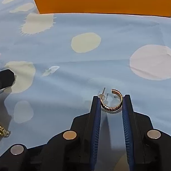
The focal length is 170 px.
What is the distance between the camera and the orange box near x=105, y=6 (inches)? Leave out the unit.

8.1

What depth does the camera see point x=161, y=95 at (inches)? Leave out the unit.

5.2

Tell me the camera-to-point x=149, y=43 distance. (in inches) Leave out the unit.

6.6

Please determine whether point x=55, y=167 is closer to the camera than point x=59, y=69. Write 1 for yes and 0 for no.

1

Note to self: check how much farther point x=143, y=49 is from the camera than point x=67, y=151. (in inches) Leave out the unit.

3.6

